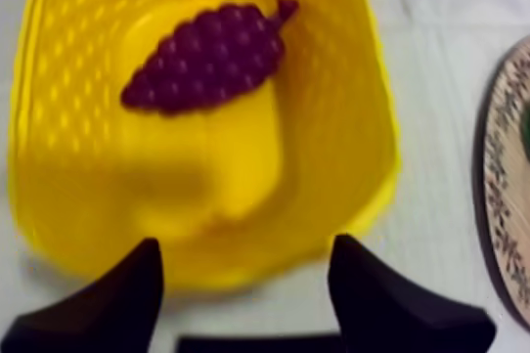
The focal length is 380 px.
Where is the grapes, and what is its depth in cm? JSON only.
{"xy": [207, 58], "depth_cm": 22.9}
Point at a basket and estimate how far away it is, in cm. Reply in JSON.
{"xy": [353, 132], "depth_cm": 19.3}
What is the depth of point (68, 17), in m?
0.224
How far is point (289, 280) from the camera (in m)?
0.266
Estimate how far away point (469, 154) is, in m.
0.271
